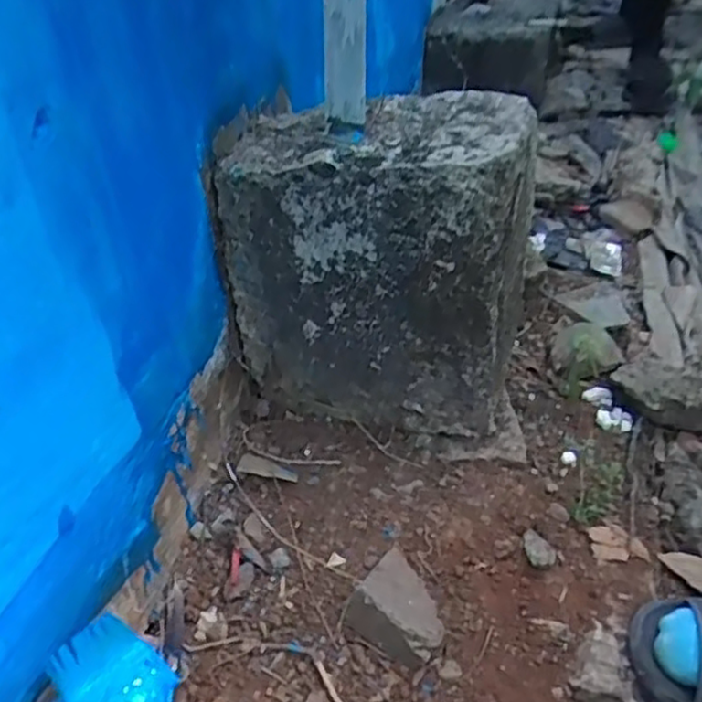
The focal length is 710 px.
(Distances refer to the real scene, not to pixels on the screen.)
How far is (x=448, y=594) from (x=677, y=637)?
7.74 inches

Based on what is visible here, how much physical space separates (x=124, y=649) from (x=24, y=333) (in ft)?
0.77

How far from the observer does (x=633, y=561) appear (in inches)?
27.96

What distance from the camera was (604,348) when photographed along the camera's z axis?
887mm

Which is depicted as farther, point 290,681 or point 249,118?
point 249,118

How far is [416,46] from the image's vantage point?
62.29 inches

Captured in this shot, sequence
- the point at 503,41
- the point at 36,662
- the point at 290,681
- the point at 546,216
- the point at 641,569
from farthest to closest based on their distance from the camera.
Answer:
the point at 503,41
the point at 546,216
the point at 641,569
the point at 290,681
the point at 36,662

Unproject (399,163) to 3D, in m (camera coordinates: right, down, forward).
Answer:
(0.044, -0.167, 0.635)

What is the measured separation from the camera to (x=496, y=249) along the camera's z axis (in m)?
0.64

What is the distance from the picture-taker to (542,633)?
0.64m

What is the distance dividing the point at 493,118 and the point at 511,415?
1.053ft

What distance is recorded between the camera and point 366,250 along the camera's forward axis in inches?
26.27

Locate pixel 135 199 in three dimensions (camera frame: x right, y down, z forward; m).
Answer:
(-0.174, -0.122, 0.578)

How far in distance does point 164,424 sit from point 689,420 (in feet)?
1.89

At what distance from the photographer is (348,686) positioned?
60.2 centimetres

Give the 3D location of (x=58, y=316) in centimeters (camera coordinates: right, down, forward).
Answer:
(-20.6, -2.4, 50.4)

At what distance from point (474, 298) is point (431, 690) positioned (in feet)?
1.13

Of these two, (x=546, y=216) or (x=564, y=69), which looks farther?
(x=564, y=69)

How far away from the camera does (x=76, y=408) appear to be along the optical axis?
0.54m

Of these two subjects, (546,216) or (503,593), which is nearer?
(503,593)

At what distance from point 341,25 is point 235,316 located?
311 millimetres

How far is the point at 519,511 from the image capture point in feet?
2.34

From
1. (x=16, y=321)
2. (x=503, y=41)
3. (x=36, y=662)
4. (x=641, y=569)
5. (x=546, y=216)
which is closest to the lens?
(x=16, y=321)
